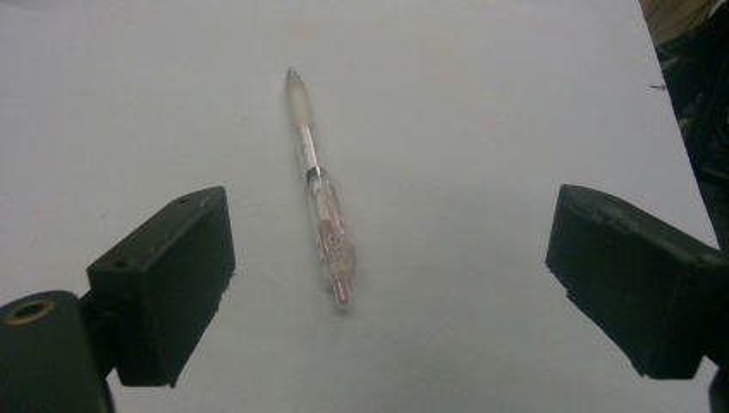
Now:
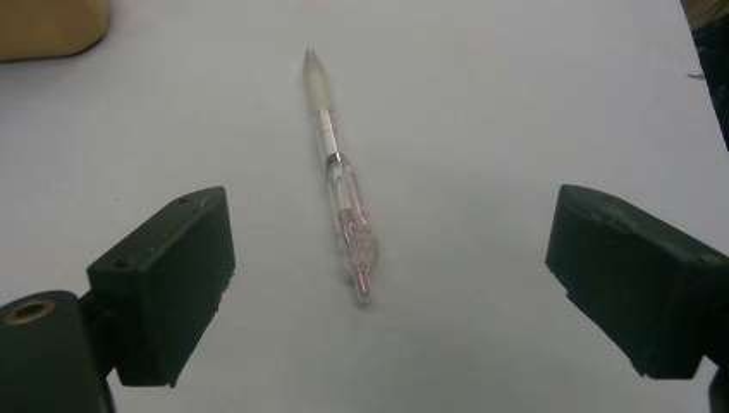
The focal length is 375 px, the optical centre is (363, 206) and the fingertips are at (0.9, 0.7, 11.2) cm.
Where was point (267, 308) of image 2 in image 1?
[249, 317]
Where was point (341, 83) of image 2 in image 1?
[321, 99]
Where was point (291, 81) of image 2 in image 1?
[272, 97]
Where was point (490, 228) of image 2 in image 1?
[467, 235]
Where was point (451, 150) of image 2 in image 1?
[427, 161]
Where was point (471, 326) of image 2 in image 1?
[449, 329]
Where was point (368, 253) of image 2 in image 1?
[346, 262]
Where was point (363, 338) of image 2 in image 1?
[343, 343]
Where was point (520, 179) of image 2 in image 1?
[495, 188]
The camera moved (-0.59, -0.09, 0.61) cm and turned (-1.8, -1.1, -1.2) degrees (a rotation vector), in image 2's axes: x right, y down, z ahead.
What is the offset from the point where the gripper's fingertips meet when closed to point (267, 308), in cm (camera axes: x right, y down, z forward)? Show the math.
Same point in image 1: (249, 317)
Lens distortion: small
Corrected for the turn = (249, 317) rotated by (1.8, 1.1, 1.2) degrees = (256, 301)
Parallax in x = 256 - 267 = -11 px
Pixels from centre = 256 - 363 = -107 px
Depth = (focal length * move right - pixels from centre * move ahead) / parallax = (375 * (-0.59) - (-107) * 0.61) / (-11) = (-221.25 - (-65.27)) / (-11) = -155.98 / (-11) = 14.2 cm
Right of the camera = (x - centre x) * depth / focal length = (267 - 363) * 14.2 / 375 = -3.6 cm
Down from the camera = (y - centre y) * depth / focal length = (308 - 206) * 14.2 / 375 = 3.9 cm
Offset = (right, down, depth) - fingertips = (-3.6, 3.9, 14.2) - (0.9, 0.7, 11.2) = (-4.5, 3.2, 3.0) cm
Would the fingertips close on that exact spot? no
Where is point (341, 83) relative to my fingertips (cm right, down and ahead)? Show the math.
Same point in image 1: (321, 99)
Lens distortion: small, but the point shifts too little to triangulate reliably
Estimated depth: about 20.8 cm
Right of the camera = (x - centre x) * depth / focal length = (341 - 363) * 20.8 / 375 = -1.2 cm
Down from the camera = (y - centre y) * depth / focal length = (83 - 206) * 20.8 / 375 = -6.8 cm
Offset = (right, down, depth) - fingertips = (-1.2, -6.8, 20.8) - (0.9, 0.7, 11.2) = (-2.1, -7.5, 9.6) cm
Would the fingertips close on that exact spot? no
